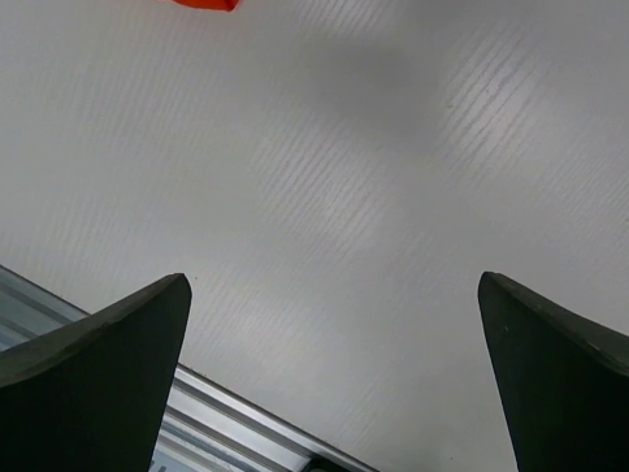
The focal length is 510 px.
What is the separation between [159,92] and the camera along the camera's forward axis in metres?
0.294

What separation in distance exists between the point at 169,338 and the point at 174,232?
20.4 centimetres

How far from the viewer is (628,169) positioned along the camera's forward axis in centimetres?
27.2

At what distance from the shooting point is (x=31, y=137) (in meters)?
0.319

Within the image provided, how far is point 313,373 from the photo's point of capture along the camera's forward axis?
0.367m

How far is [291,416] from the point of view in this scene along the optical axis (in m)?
0.389

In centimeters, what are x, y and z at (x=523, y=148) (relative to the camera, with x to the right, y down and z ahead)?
(11.6, -4.9, 27.6)

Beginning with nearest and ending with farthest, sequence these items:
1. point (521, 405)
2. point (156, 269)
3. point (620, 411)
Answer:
point (620, 411)
point (521, 405)
point (156, 269)

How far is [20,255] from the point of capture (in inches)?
14.20

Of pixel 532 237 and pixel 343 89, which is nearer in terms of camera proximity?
pixel 343 89

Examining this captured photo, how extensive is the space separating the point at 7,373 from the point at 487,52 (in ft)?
0.833

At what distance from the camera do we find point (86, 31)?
286mm

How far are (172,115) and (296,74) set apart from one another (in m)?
0.079

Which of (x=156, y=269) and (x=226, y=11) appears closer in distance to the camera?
(x=226, y=11)

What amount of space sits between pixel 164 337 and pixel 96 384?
0.115ft

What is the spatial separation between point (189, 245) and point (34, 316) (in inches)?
5.59

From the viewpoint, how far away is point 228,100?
0.290 m

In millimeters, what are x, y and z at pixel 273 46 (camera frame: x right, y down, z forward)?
(-22, -103, 273)

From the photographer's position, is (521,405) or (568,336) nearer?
(568,336)

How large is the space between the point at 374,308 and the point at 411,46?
165 millimetres

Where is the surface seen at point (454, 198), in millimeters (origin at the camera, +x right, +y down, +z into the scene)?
(82, -22, 294)

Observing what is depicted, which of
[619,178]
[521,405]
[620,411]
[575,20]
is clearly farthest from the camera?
[619,178]

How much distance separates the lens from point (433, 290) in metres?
0.323
